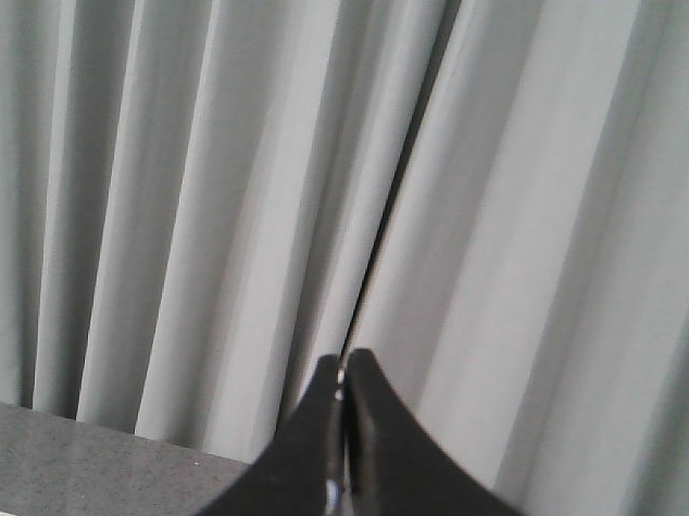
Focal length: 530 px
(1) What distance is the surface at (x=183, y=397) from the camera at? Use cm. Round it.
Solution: 74 centimetres
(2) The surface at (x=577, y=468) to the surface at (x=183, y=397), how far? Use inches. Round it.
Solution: 21 inches
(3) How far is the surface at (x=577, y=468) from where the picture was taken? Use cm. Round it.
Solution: 71 centimetres
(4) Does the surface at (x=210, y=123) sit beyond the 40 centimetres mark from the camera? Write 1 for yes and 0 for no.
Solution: 1
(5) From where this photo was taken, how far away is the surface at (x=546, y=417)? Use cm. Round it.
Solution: 72 centimetres
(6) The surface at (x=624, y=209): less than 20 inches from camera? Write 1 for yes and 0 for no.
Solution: 0
